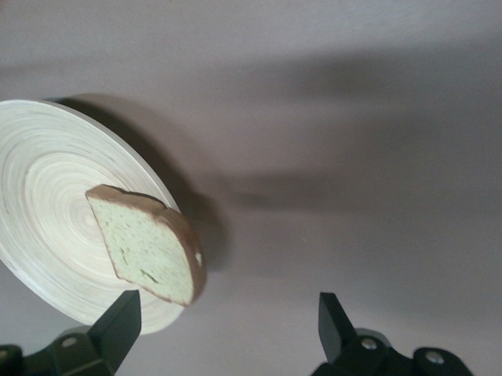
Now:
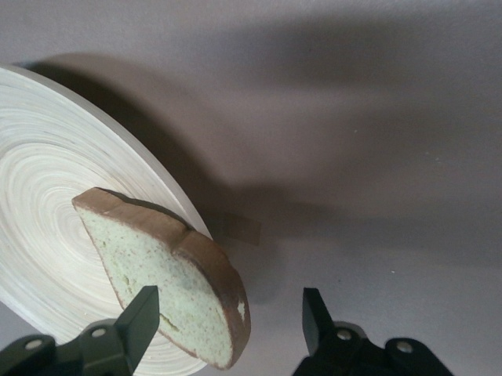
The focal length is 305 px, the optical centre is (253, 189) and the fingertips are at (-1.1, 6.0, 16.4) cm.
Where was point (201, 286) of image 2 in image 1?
[172, 241]
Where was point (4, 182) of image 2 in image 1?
[31, 182]
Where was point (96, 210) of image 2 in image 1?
[103, 198]
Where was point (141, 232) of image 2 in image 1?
[135, 209]
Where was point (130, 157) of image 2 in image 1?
[129, 161]
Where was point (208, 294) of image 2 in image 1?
[177, 247]
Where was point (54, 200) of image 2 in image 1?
[69, 195]
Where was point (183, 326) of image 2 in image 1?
[162, 277]
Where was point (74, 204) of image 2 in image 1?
[87, 195]
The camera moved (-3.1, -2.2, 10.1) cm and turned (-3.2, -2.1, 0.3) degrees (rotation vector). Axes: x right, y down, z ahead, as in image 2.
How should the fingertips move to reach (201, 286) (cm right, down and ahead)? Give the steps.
Match in image 1: (172, 241)
Lens distortion: small
Without the rotation = (172, 241) rotated by (3.2, 2.1, -0.3) degrees = (185, 224)
Parallax in y = 224 - 286 = -62 px
Pixels from centre = 224 - 189 = 35 px
Depth = (focal length × move down - pixels from centre × move ahead) / parallax = (305 × (-2.2) - 35 × 10.1) / (-62) = (-671 - 353.5) / (-62) = -1024.5 / (-62) = 16.5 cm
Right of the camera = (x - centre x) × depth / focal length = (201 - 253) × 16.5 / 305 = -2.8 cm
Down from the camera = (y - centre y) × depth / focal length = (286 - 189) × 16.5 / 305 = 5.2 cm
From the fingertips = (right, down, depth) - fingertips = (-2.8, 5.2, 16.5) - (-1.1, 6.0, 16.4) = (-1.7, -0.8, 0.1) cm
Between the fingers? yes
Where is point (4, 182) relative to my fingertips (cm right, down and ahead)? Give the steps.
Match in image 1: (31, 182)
Lens distortion: small
Without the rotation = (31, 182) rotated by (3.2, 2.1, -0.3) degrees = (47, 166)
Parallax in x = 47 - 4 = 43 px
Pixels from centre = 47 - 253 = -206 px
Depth = (focal length × move right - pixels from centre × move ahead) / parallax = (305 × (-3.1) - (-206) × 10.1) / 43 = (-945.5 - (-2080.6)) / 43 = 1135.1 / 43 = 26.4 cm
Right of the camera ≈ -21.9 cm
Down from the camera ≈ -0.6 cm
From the fingertips = (right, down, depth) - fingertips = (-21.9, -0.6, 26.4) - (-1.1, 6.0, 16.4) = (-20.8, -6.6, 10.0) cm
Between the fingers? no
